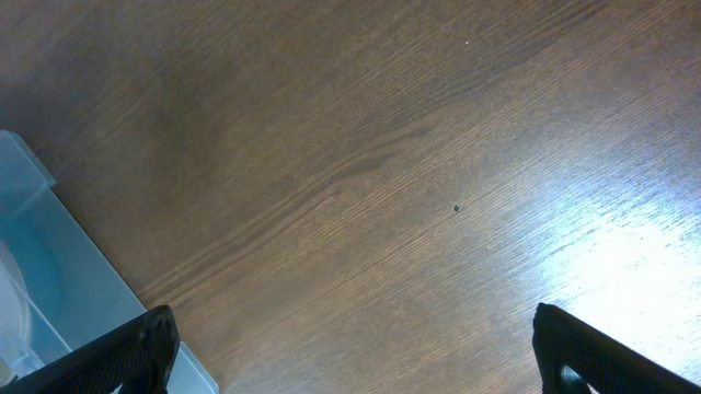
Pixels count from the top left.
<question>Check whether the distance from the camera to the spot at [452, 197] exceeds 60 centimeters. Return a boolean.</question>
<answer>false</answer>
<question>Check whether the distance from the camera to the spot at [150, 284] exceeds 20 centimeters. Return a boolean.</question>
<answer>true</answer>
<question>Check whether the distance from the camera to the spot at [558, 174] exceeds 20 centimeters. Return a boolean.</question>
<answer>true</answer>
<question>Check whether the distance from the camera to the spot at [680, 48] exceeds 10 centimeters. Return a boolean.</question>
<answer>true</answer>
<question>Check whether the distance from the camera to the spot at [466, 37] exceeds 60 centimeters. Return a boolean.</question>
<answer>false</answer>
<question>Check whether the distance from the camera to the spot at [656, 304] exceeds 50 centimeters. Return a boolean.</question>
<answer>false</answer>
